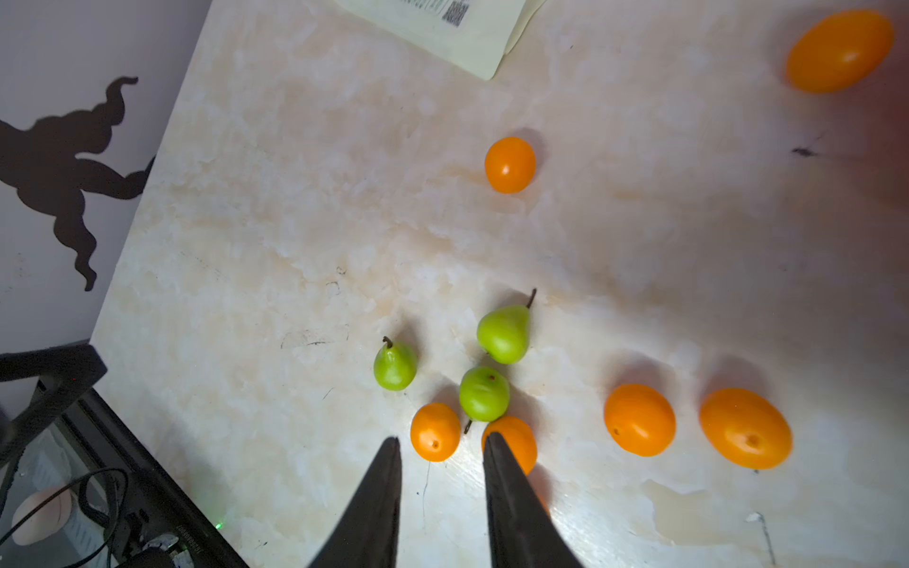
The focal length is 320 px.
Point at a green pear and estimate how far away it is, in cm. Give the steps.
Position in the image: (503, 330)
Edge pixels: (480, 320), (529, 327)
Apparent size = √((529 - 480)² + (327 - 320)²) = 49 px
Actual size ≈ 2.9 cm
Depth = focal length × actual size / apparent size = 320 × 2.9 / 49 = 18.9 cm
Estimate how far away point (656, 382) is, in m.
0.181
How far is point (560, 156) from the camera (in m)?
0.211
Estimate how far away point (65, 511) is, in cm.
33.5
